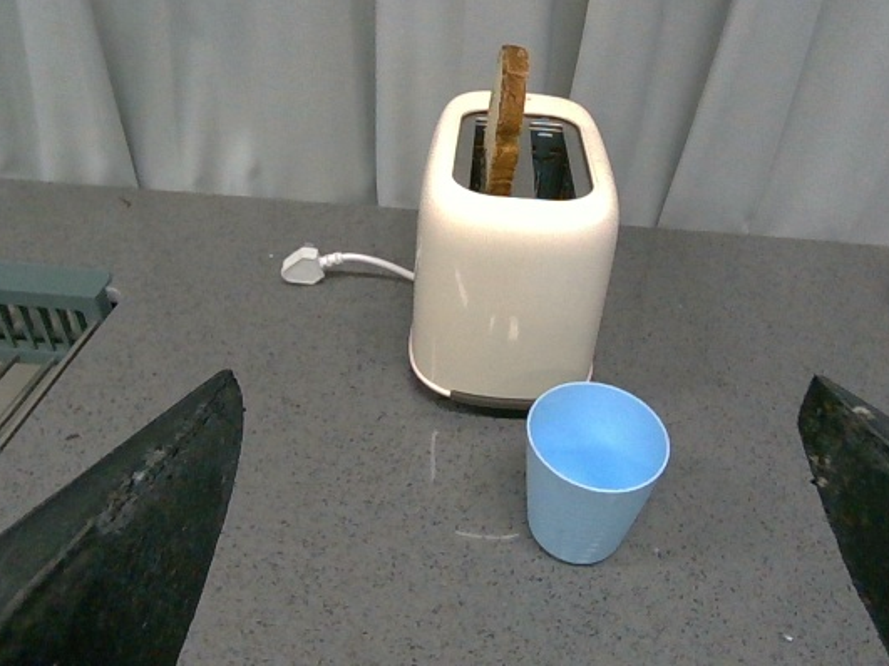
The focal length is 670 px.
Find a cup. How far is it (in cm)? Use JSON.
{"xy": [598, 447], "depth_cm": 40.7}
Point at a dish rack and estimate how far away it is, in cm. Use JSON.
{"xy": [4, 323], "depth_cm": 59.9}
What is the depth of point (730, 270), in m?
0.671
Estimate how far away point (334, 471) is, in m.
0.437
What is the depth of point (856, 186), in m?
0.686
